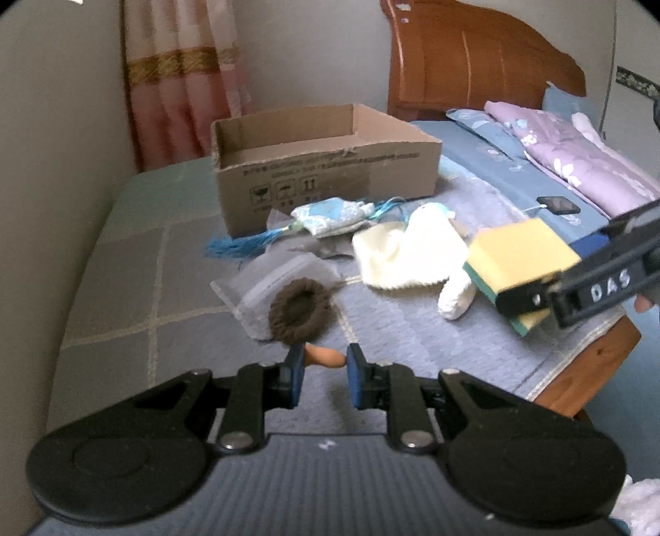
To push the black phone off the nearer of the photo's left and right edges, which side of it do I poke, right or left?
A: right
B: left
B
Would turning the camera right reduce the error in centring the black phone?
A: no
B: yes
B
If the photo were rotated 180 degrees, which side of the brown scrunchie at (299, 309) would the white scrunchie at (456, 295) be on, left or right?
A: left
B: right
A
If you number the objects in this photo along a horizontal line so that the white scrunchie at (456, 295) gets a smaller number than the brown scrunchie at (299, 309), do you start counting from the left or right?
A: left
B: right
B
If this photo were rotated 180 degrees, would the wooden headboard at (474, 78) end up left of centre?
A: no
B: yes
B
